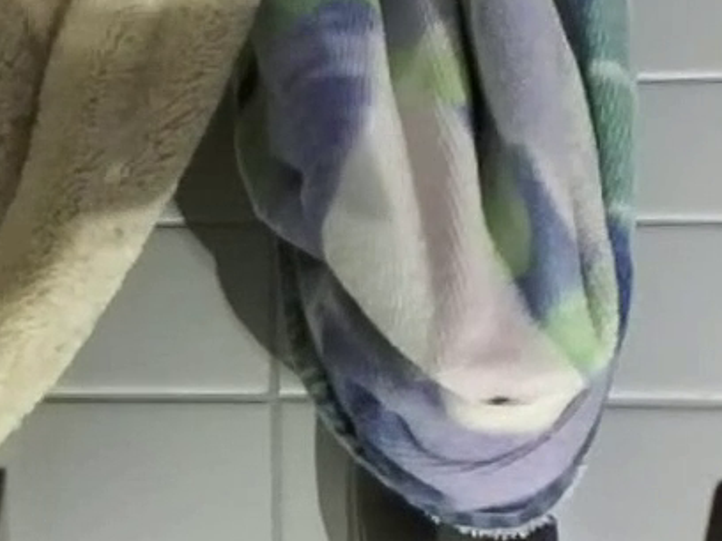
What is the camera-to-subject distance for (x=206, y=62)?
1.049ft

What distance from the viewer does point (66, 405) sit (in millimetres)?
374

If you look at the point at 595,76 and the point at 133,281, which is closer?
the point at 595,76

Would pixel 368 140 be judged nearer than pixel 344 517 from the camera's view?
Yes

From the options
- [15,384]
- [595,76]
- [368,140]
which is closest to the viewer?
[15,384]

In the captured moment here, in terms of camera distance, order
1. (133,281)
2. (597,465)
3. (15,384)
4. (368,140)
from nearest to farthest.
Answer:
(15,384)
(368,140)
(597,465)
(133,281)

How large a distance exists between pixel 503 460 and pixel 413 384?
0.082 ft

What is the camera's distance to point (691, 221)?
0.446m

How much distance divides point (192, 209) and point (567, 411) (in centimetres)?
18.8

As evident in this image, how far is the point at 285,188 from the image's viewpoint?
1.130ft

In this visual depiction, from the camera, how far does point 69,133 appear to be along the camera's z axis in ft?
0.969

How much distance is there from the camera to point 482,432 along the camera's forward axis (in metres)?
0.283

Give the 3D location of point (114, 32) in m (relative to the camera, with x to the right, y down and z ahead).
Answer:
(-0.059, -0.057, 0.309)

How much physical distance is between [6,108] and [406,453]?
0.396 feet

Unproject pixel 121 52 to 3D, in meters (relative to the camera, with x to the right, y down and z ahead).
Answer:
(-0.057, -0.052, 0.308)

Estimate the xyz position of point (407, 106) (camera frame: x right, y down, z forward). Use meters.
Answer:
(0.010, -0.040, 0.329)

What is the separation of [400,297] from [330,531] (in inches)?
3.50

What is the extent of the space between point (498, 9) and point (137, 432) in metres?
0.151

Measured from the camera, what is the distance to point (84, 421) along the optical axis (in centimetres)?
37.0

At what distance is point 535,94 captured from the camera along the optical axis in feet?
1.006

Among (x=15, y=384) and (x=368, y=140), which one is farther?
(x=368, y=140)

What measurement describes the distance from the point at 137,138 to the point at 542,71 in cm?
9.3

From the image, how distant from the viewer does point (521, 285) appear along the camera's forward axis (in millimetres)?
289
